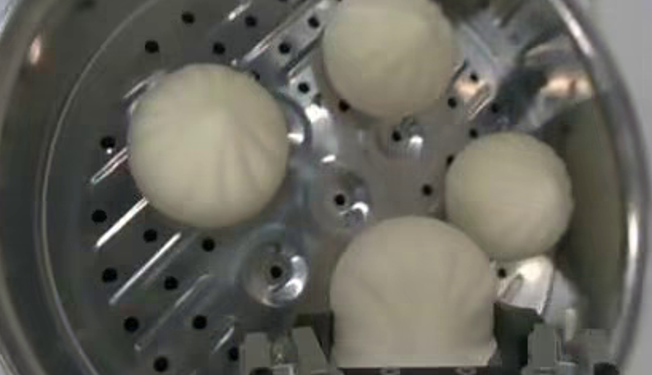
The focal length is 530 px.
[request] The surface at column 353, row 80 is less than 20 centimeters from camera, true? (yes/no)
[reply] no
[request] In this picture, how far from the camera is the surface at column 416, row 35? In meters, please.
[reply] about 0.260 meters
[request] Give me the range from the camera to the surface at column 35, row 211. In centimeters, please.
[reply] about 24.6 centimeters
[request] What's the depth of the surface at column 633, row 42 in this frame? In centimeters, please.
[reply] about 50.2 centimeters
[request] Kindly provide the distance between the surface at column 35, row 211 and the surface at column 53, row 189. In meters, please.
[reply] about 0.013 meters
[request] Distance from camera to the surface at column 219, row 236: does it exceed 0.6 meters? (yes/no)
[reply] no
